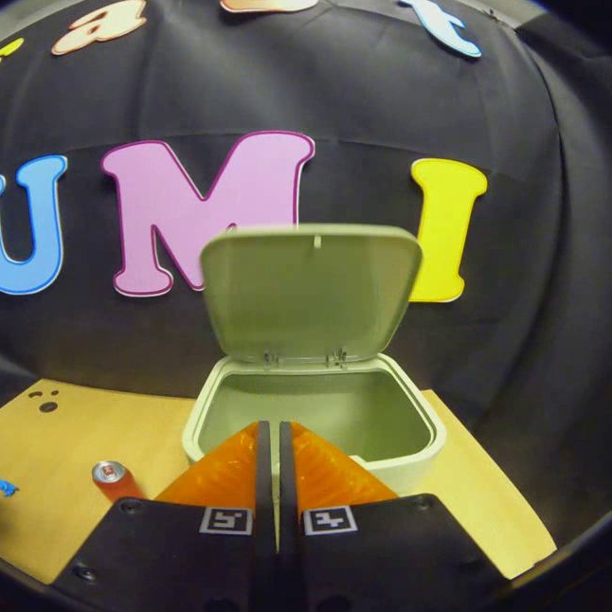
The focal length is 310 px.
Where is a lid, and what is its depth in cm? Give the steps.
Pixel: (306, 283)
Edges: (204, 293), (410, 291)
Size in pixels = sqrt((410 - 204)^2 + (293 - 291)^2) = 206 px
Physical size: about 17.5 cm
Distance from the camera = focal length * physical size / size in pixels = 310 * 17.5 / 206 = 26.3 cm
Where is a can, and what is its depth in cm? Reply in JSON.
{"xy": [113, 477], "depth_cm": 30.5}
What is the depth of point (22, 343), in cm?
59.2
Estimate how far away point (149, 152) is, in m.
0.411
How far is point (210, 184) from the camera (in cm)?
43.7
